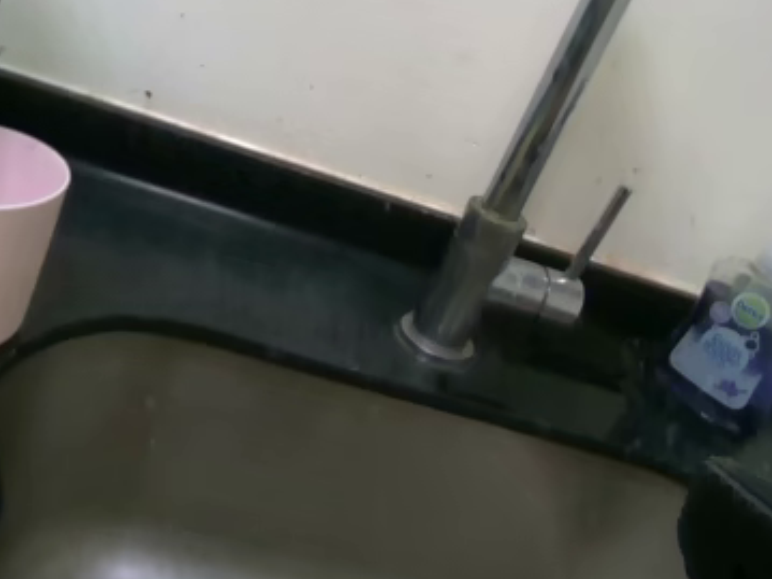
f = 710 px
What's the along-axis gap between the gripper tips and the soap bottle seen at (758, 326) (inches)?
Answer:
Looks like 11.5 inches.
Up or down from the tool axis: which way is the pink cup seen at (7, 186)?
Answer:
Move the gripper down.
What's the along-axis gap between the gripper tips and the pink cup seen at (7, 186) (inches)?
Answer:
Looks like 9.1 inches.
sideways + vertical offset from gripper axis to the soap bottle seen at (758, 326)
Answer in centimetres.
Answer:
Shift 25.4 centimetres right and 18.1 centimetres down.
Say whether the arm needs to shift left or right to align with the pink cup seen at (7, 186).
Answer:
Left for the pink cup seen at (7, 186).
